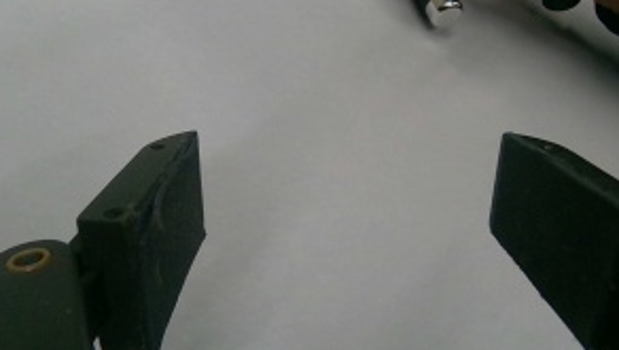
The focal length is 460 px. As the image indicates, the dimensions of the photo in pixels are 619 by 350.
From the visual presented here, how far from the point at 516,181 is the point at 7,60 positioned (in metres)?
0.168

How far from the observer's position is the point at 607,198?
77 millimetres

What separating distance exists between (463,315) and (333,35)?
142 millimetres

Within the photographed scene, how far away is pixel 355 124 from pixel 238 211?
0.072 meters

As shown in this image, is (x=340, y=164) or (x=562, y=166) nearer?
(x=562, y=166)

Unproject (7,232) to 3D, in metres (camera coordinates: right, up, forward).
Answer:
(-0.090, -0.017, 0.135)

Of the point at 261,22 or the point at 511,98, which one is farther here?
the point at 511,98

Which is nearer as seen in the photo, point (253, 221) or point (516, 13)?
point (253, 221)

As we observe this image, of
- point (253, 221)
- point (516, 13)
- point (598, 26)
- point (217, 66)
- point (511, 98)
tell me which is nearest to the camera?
point (253, 221)

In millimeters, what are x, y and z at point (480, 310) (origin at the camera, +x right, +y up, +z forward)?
(69, -55, 189)

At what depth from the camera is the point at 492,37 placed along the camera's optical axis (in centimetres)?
28.5

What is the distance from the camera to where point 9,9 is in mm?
168

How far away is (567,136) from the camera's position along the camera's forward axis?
10.49 inches

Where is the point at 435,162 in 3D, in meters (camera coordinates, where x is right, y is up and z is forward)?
(0.059, 0.006, 0.218)

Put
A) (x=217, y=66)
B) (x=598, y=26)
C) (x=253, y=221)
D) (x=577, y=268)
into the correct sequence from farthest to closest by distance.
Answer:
(x=598, y=26), (x=217, y=66), (x=253, y=221), (x=577, y=268)

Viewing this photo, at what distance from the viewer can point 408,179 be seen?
0.676 feet

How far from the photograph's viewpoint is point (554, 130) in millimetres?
264

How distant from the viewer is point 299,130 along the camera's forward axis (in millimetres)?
195

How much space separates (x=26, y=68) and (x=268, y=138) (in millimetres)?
91

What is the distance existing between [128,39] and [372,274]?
134 mm

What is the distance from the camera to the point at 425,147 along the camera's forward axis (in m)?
0.219

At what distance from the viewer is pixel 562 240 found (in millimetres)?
87

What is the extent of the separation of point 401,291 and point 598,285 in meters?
0.104
